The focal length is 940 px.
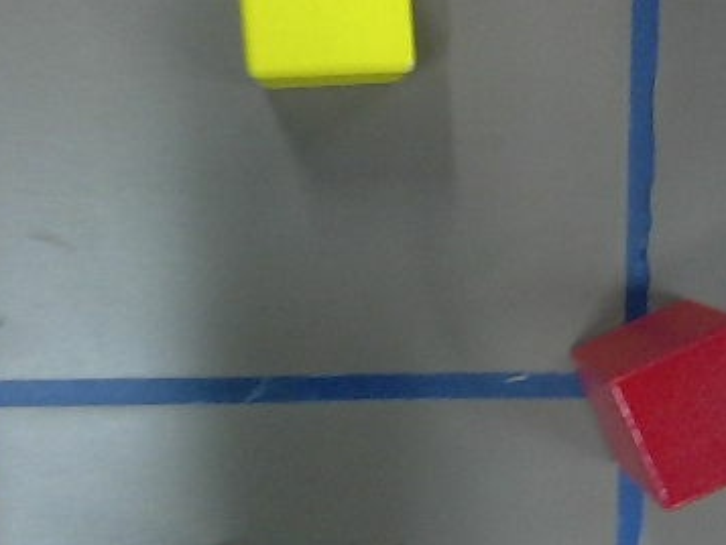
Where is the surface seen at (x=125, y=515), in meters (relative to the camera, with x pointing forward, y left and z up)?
(0.419, 0.104, -0.106)

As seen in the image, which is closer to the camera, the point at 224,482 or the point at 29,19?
the point at 29,19

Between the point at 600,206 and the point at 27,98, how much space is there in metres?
0.246

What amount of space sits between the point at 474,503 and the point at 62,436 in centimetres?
18.2

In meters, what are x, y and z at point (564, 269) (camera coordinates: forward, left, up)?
(0.404, -0.087, 0.001)

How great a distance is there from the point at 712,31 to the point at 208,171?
22.0cm

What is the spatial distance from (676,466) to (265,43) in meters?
0.206

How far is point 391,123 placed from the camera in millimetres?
393

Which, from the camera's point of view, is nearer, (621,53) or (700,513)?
(621,53)

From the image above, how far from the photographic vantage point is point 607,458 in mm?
416

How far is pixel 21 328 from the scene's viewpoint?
0.406 meters

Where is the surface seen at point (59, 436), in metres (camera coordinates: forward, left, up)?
(0.413, 0.131, -0.071)

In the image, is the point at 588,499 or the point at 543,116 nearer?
the point at 543,116

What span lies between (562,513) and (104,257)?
22.8 centimetres

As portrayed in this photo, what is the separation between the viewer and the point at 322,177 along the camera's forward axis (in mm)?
397

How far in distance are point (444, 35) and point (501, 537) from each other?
0.220m

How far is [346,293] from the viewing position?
15.94 inches

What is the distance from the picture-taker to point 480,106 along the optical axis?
15.42 inches

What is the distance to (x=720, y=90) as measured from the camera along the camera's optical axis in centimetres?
39.2

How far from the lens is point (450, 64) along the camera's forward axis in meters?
0.388

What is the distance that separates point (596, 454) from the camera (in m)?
0.415
